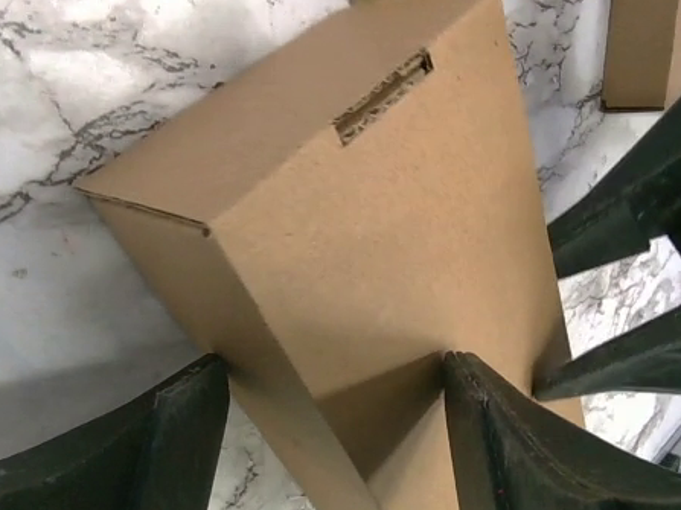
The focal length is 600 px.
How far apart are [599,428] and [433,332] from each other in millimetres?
305

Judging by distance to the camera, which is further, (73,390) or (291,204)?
(73,390)

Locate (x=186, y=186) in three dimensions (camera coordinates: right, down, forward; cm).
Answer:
(-2.7, -1.2, 10.7)

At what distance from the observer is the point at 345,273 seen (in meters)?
0.115

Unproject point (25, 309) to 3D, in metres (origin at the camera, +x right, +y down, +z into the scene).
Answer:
(-0.066, 0.012, 0.126)

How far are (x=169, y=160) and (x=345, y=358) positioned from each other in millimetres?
52

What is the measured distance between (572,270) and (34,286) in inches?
6.52

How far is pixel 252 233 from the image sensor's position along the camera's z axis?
0.324 ft

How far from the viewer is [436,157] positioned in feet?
0.421

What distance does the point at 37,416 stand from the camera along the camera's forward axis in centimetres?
13.1

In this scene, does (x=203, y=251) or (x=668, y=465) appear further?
(x=668, y=465)

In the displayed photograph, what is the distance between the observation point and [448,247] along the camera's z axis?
13.8 cm

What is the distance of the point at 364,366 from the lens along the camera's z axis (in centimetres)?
12.5

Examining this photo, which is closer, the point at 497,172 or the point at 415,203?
the point at 415,203

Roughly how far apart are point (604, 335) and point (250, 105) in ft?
0.997

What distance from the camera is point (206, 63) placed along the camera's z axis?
0.146m

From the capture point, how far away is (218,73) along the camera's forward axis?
14.9 centimetres

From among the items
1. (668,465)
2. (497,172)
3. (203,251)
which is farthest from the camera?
(668,465)

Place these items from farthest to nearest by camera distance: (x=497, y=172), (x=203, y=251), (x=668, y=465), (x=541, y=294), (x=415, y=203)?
1. (x=668, y=465)
2. (x=541, y=294)
3. (x=497, y=172)
4. (x=415, y=203)
5. (x=203, y=251)

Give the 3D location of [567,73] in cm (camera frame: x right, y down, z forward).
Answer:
(10.2, -8.2, 27.0)

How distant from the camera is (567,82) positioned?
27.1 centimetres

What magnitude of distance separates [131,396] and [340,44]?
98mm

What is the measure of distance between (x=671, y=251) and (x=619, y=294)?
0.089 metres
